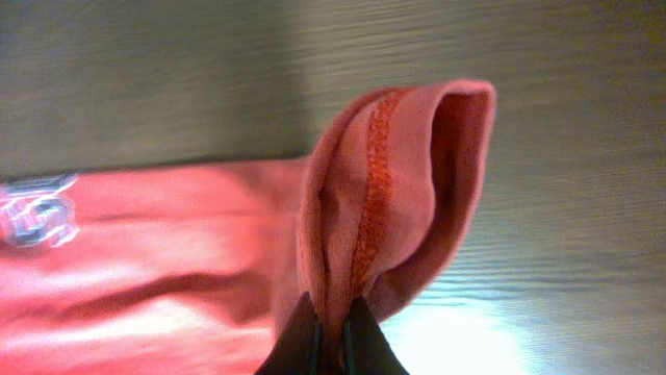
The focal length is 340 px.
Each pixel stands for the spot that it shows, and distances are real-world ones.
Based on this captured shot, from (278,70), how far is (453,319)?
211 mm

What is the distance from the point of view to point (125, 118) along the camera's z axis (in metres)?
0.233

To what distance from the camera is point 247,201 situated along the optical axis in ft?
0.753

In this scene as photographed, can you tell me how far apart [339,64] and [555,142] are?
154 mm

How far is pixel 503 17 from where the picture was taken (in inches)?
8.70

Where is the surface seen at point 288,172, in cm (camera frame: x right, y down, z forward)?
(-2.8, -0.9, 22.8)

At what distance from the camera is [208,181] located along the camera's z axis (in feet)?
0.755

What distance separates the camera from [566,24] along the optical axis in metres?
0.220

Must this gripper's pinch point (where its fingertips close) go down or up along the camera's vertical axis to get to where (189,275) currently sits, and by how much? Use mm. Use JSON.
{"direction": "down", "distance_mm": 26}

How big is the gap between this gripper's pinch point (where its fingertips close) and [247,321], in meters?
0.153

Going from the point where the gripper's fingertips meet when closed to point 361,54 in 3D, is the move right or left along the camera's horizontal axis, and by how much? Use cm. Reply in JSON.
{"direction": "right", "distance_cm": 2.1}

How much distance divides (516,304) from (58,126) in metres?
0.344

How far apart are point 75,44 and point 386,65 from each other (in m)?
0.214

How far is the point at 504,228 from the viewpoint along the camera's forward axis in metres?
0.231

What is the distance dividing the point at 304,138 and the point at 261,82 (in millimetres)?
47

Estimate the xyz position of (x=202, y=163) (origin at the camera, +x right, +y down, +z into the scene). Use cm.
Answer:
(-8.8, -1.6, 23.3)

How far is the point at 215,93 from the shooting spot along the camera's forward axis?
230 millimetres

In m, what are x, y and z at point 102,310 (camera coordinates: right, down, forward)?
(-0.159, 0.087, 0.234)

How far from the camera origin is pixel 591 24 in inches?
8.66

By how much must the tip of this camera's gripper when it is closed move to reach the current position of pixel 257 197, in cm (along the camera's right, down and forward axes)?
(-4.9, -2.7, 13.4)

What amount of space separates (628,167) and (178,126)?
0.307 meters

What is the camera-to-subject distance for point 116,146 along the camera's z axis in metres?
0.234
